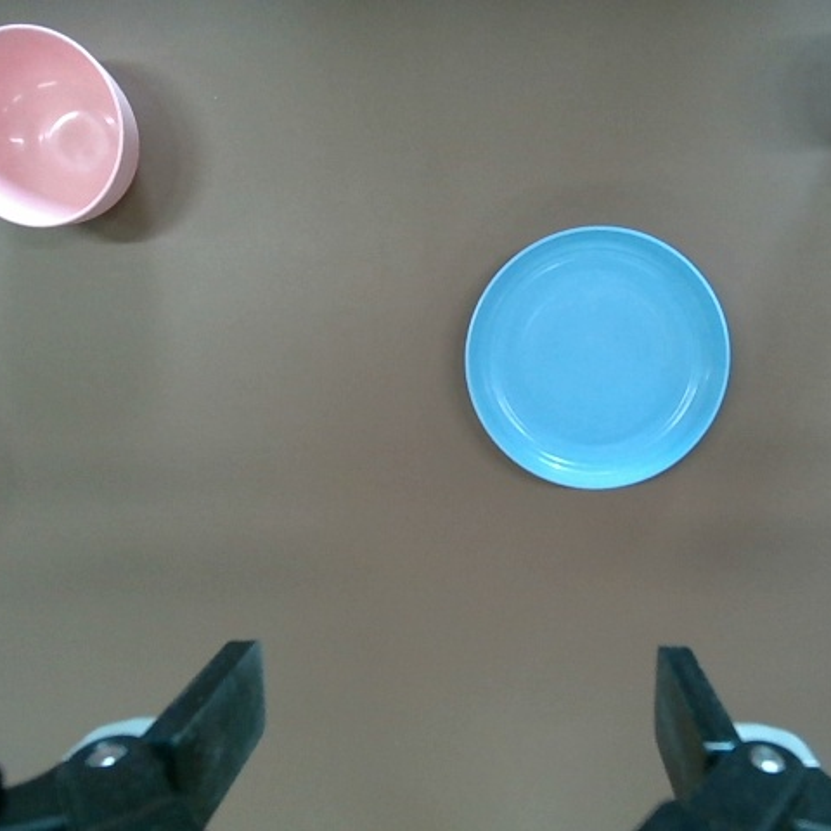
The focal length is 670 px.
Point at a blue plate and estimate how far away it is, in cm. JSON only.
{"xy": [599, 333], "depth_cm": 52.3}
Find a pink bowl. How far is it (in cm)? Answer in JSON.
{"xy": [45, 139], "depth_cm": 50.9}
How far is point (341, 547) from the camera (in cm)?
56.5
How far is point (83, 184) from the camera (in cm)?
51.6
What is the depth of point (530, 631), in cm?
56.8
